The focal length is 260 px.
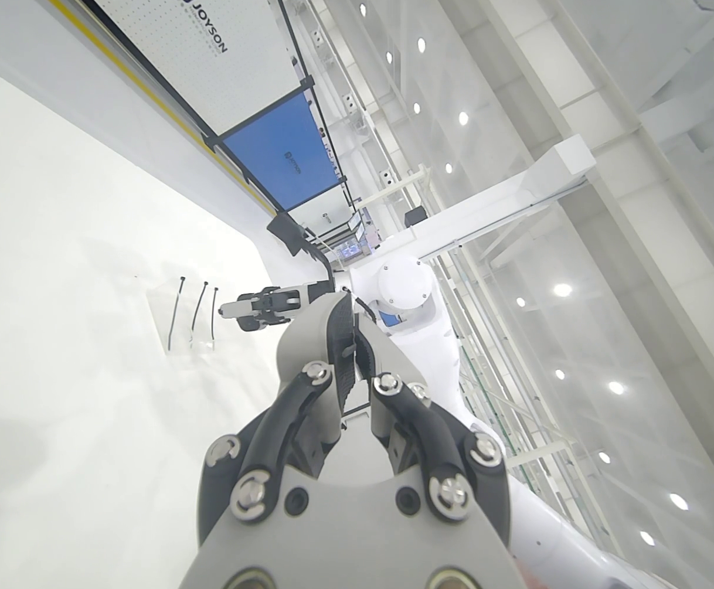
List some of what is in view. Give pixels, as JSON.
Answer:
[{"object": "ties", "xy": [197, 307]}]

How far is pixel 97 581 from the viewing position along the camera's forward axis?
0.182 m

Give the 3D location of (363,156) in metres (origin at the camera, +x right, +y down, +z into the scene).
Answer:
(0.082, -2.174, 4.154)

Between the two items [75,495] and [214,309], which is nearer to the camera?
[75,495]

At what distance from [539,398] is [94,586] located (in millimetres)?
5025

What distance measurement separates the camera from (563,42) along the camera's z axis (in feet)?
7.690

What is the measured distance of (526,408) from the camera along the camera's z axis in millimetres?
4265

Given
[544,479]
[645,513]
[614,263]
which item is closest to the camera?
[614,263]

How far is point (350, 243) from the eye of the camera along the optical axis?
327.0cm

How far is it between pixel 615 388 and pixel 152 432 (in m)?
4.185

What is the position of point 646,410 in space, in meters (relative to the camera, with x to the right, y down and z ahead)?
(2.923, 1.176, 2.734)

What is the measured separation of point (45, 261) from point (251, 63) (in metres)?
1.837

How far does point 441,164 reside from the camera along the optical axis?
404.7 cm

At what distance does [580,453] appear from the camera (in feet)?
12.388

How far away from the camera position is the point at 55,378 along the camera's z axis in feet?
0.683

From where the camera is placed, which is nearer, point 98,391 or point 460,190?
point 98,391

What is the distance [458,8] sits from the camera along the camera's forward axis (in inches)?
115.86

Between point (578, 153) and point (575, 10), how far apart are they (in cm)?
115.3
